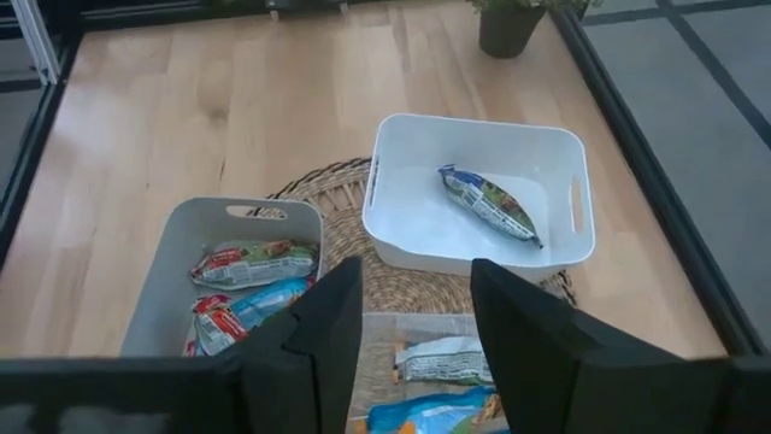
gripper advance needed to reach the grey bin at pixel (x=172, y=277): 0.211 meters
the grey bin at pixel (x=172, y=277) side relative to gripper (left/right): left
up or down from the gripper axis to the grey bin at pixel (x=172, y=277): down
